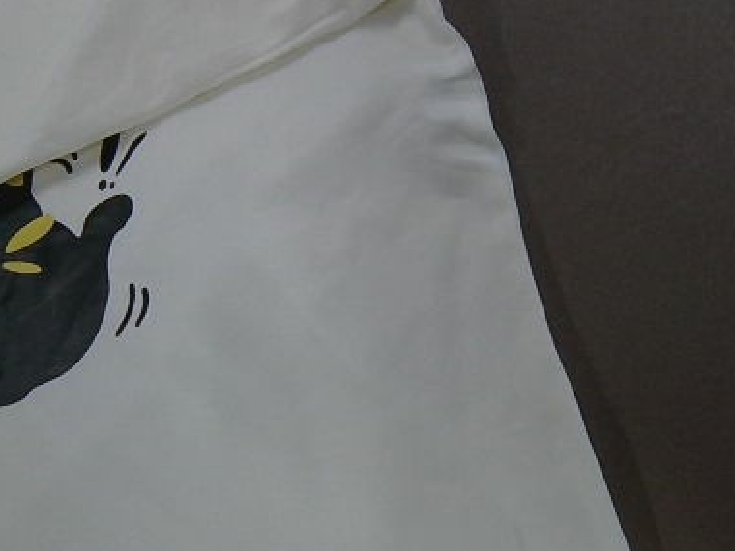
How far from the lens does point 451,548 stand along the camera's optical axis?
0.27 m

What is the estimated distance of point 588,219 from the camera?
11.44 inches

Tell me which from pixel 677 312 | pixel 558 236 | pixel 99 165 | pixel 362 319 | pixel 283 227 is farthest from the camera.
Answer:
pixel 99 165

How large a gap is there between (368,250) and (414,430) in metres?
0.07

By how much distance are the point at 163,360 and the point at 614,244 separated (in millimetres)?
174

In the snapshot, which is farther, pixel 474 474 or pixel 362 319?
pixel 362 319

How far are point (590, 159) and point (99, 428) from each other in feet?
0.69

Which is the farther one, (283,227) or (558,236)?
(283,227)

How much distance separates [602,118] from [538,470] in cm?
12.0

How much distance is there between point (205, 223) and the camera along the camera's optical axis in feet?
1.18

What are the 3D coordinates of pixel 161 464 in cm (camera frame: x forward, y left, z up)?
(33.1, 7.6, -7.0)

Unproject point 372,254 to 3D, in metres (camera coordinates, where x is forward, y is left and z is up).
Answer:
(0.322, -0.002, 0.007)

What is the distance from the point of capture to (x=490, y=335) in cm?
29.2

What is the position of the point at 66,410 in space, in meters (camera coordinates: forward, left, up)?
(0.359, 0.119, -0.054)

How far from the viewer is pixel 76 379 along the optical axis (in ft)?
1.19

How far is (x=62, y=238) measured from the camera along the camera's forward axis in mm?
394

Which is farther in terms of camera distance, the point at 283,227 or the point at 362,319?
the point at 283,227

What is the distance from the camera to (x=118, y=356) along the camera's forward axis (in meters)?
0.36

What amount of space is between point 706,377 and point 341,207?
0.14 m

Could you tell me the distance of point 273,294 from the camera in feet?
1.09

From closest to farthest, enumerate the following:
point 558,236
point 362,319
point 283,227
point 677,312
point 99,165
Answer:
point 677,312 < point 558,236 < point 362,319 < point 283,227 < point 99,165

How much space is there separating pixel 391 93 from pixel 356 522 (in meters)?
0.16

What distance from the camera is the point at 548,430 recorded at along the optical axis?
0.894ft
